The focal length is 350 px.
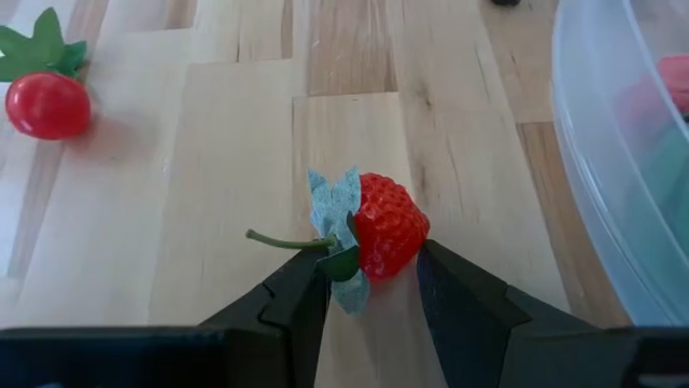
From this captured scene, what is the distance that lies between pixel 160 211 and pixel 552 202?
0.456 feet

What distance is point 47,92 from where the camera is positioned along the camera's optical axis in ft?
0.407

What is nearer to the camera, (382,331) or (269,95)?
(382,331)

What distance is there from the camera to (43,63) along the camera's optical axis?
0.480 ft

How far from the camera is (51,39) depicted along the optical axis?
147mm

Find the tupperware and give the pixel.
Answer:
(624,162)

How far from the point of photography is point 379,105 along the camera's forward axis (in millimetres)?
139

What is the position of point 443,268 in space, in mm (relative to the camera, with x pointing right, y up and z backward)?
(23, -18, -85)

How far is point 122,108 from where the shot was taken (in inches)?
5.61

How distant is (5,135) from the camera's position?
139mm

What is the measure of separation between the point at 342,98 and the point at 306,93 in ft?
0.050

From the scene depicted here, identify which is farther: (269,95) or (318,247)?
(269,95)

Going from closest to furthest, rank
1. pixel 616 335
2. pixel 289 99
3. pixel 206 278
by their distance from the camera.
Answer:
pixel 616 335
pixel 206 278
pixel 289 99

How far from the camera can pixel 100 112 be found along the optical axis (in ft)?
0.466

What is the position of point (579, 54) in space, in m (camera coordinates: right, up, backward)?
(0.062, 0.038, -0.092)

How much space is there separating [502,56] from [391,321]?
11.7 centimetres

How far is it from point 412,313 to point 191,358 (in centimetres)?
8.4

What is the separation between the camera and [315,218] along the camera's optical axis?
0.368ft
